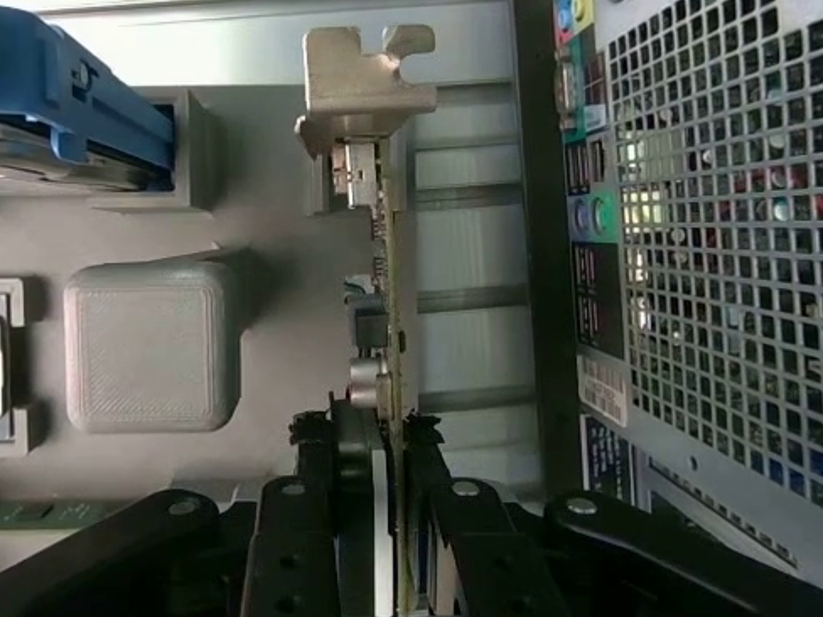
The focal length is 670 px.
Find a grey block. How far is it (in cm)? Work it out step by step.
Location: (152, 329)
Edges: (65, 348), (237, 342)
Size in the image = √((237 − 65)² + (348 − 342)²) = 172 px
Physical size ≈ 2.9 cm
Distance from the camera = focal length × physical size / size in the image = 670 × 2.9 / 172 = 11.3 cm
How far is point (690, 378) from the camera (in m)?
0.17
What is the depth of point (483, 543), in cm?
8.8
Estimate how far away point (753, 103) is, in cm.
13.6
